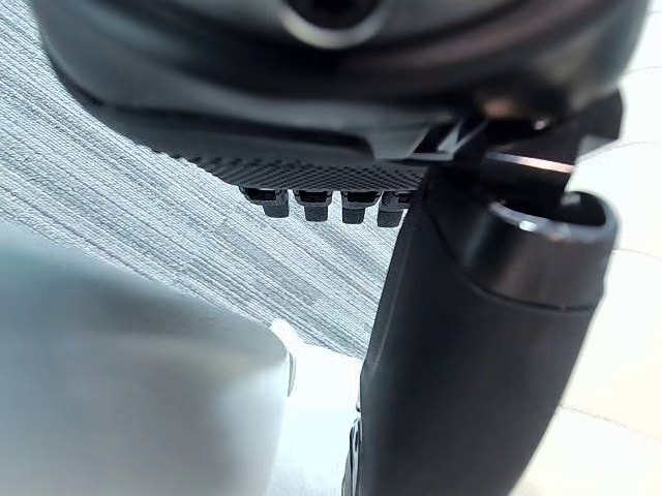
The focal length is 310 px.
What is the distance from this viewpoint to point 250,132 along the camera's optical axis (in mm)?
53

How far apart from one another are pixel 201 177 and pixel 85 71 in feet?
1.666

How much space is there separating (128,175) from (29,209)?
12.6 cm

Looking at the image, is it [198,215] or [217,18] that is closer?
[217,18]

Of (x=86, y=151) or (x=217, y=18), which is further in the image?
(x=86, y=151)

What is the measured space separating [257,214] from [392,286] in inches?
19.84

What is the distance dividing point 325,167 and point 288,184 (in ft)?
0.059

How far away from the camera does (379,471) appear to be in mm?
68

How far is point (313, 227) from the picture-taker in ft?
1.889

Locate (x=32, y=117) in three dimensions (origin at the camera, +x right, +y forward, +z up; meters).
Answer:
(-0.434, 0.418, 0.205)

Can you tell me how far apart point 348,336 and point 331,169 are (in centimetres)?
53.0

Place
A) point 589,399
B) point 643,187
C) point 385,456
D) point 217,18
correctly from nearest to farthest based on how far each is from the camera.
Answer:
point 217,18 < point 385,456 < point 589,399 < point 643,187

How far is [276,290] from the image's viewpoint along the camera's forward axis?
1.730 feet

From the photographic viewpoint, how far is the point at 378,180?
0.067 meters

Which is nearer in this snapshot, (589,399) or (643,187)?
(589,399)

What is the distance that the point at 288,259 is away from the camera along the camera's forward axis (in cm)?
54.6

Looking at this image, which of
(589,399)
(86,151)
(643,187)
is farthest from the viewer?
(86,151)

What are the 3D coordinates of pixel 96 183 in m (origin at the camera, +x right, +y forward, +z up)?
(-0.353, 0.438, 0.115)

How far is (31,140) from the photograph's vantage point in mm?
413

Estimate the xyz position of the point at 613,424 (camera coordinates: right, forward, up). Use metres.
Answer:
(0.222, 0.250, -0.132)

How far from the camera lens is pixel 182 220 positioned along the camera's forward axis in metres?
0.481

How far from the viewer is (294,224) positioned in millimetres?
560
